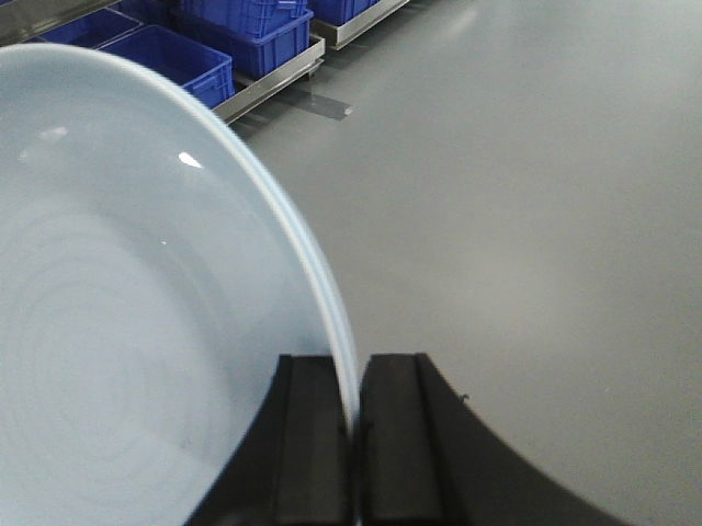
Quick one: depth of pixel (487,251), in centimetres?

approximately 153.1 cm

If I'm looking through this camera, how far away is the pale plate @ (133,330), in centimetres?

approximately 14.2 cm

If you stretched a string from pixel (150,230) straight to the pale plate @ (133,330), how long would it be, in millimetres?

approximately 27 mm

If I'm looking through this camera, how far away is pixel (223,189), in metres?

approximately 0.125 m

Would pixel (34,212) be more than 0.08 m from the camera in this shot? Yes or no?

yes

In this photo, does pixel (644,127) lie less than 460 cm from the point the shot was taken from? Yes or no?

yes

